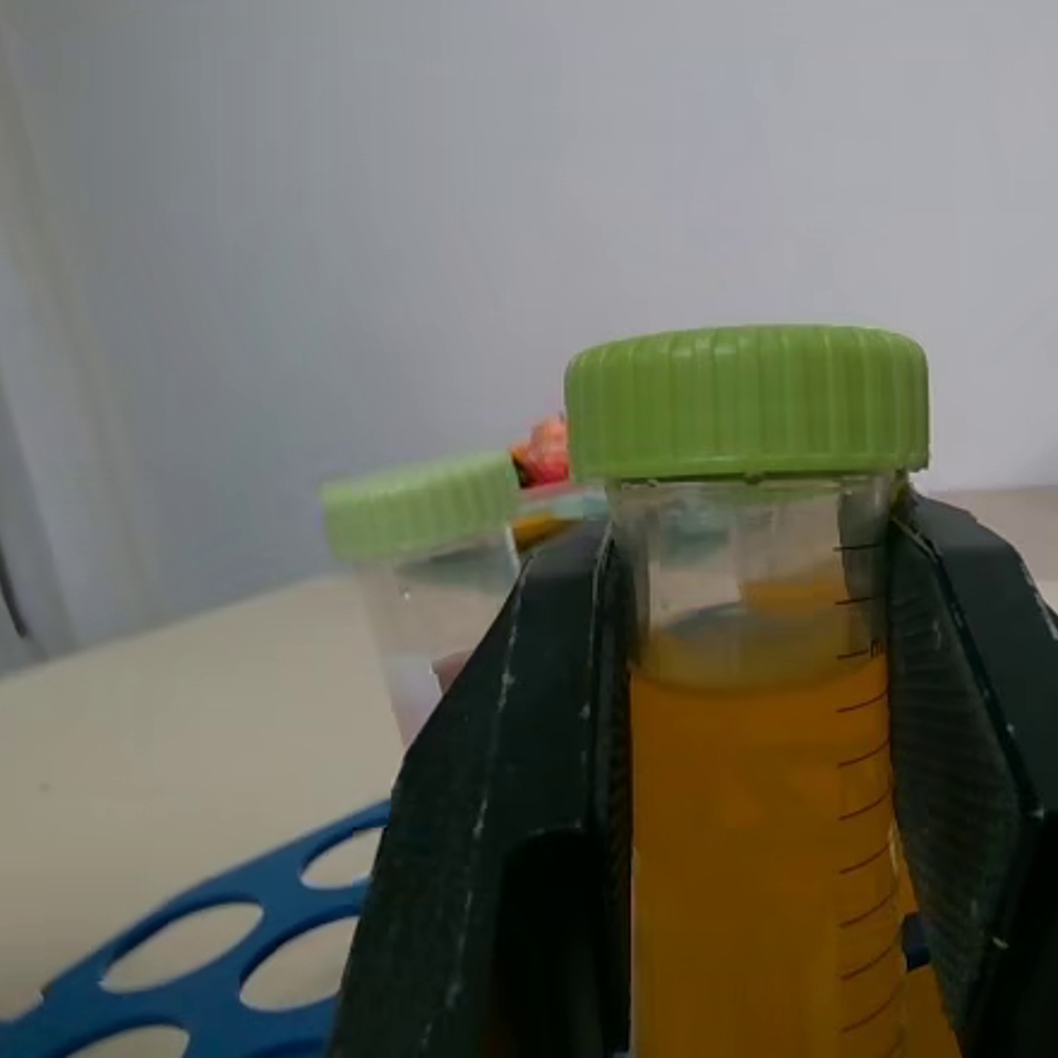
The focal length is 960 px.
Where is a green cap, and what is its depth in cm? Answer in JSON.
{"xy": [732, 399], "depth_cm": 7.6}
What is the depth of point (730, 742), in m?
0.082
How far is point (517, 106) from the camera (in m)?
0.774
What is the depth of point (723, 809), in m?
0.083
